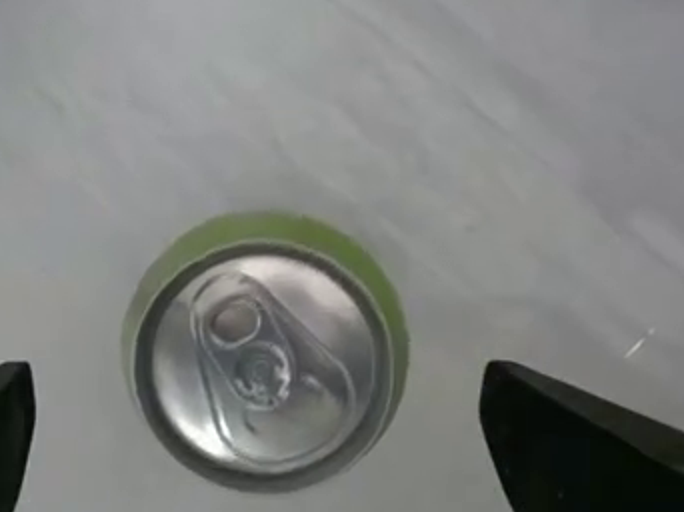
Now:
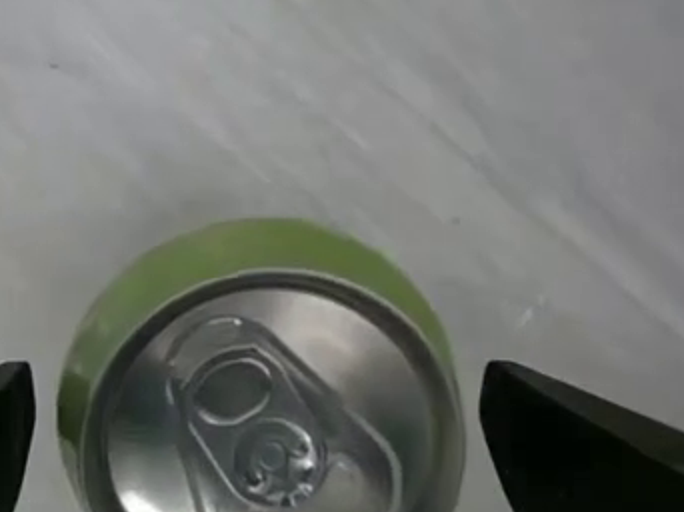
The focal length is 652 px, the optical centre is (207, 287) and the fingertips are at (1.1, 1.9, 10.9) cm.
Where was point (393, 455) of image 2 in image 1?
[348, 376]
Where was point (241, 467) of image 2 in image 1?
[239, 376]
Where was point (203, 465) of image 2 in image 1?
[214, 374]
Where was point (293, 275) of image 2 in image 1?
[281, 245]
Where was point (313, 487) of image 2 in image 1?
[288, 393]
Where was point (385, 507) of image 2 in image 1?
[343, 414]
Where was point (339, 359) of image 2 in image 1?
[311, 307]
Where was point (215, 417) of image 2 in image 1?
[222, 340]
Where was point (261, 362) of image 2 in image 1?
[254, 304]
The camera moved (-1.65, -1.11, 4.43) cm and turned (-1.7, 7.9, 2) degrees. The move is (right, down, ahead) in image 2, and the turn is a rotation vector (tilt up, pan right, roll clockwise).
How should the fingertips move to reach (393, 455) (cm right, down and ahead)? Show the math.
Same point in image 1: (348, 376)
Lens distortion: small
Without the rotation = (348, 376) rotated by (1.7, -7.9, -2) degrees = (258, 351)
Parallax in x = 258 - 393 = -135 px
Pixels from centre = 258 - 207 = 51 px
Depth = (focal length · move right - pixels from centre · move ahead) / parallax = (652 · (-1.65) - 51 · 4.43) / (-135) = (-1075.8 - 225.93) / (-135) = -1301.73 / (-135) = 9.6 cm
Right of the camera = (x - centre x) · depth / focal length = (393 - 207) · 9.6 / 652 = 2.7 cm
Down from the camera = (y - centre y) · depth / focal length = (455 - 287) · 9.6 / 652 = 2.5 cm
Offset = (right, down, depth) - fingertips = (2.7, 2.5, 9.6) - (1.1, 1.9, 10.9) = (1.6, 0.6, -1.3) cm
Between the fingers? yes
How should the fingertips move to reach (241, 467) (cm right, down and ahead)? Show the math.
Same point in image 1: (239, 376)
Lens distortion: small
Without the rotation = (239, 376) rotated by (1.7, -7.9, -2) degrees = (152, 357)
Parallax in y = 357 - 467 = -110 px
Pixels from centre = 357 - 287 = 70 px
Depth = (focal length · move down - pixels from centre · move ahead) / parallax = (652 · (-1.11) - 70 · 4.43) / (-110) = (-723.72 - 310.1) / (-110) = -1033.82 / (-110) = 9.4 cm
Right of the camera = (x - centre x) · depth / focal length = (241 - 207) · 9.4 / 652 = 0.5 cm
Down from the camera = (y - centre y) · depth / focal length = (467 - 287) · 9.4 / 652 = 2.6 cm
Offset = (right, down, depth) - fingertips = (0.5, 2.6, 9.4) - (1.1, 1.9, 10.9) = (-0.6, 0.7, -1.5) cm
Between the fingers? yes
